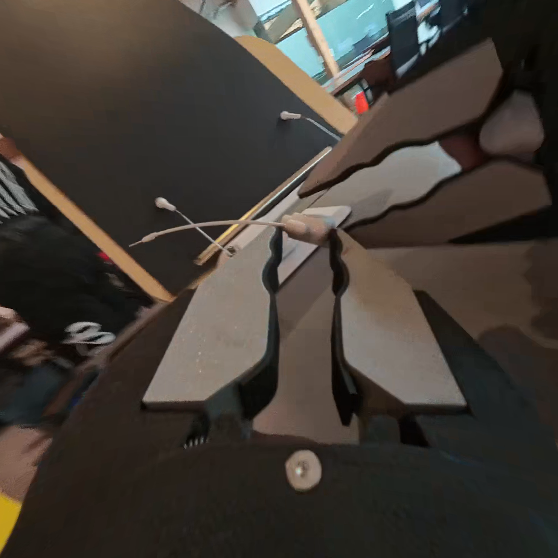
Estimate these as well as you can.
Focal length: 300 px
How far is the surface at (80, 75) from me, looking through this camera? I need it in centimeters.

34.9 centimeters

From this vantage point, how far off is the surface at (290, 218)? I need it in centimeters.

14.0 centimeters

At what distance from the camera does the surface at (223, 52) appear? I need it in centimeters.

38.6 centimeters

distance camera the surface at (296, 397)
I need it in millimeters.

242 millimeters

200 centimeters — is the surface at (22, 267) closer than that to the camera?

yes

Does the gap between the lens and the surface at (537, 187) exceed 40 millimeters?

yes

